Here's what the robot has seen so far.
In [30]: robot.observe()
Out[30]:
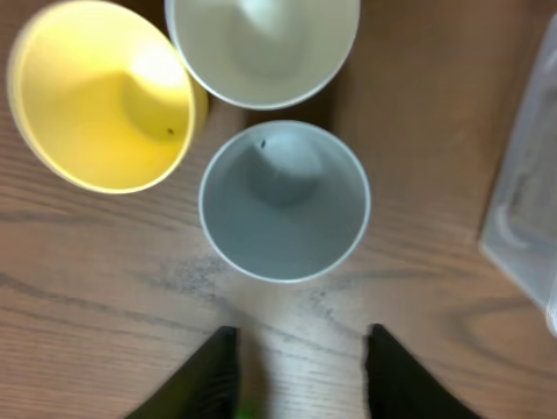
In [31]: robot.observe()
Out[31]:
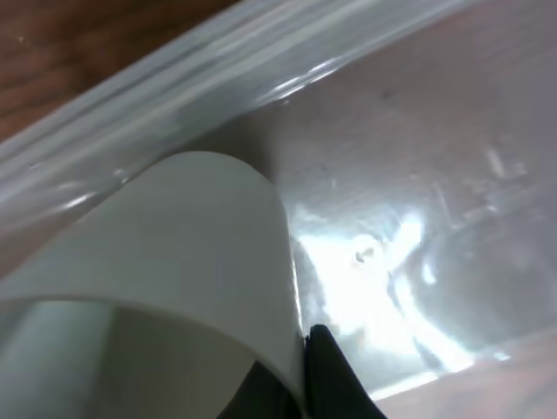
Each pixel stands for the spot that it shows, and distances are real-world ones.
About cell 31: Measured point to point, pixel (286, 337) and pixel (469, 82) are 5.0 in apart.
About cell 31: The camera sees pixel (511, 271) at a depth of 6.8 in.
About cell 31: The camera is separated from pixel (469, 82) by 5.8 in.
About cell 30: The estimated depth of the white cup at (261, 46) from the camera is 9.1 in.
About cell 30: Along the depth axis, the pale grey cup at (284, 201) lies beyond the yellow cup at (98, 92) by 1.6 in.
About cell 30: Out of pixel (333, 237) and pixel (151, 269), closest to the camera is pixel (333, 237).
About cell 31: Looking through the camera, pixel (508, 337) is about 7.3 in away.
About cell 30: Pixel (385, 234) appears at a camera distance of 10.4 in.
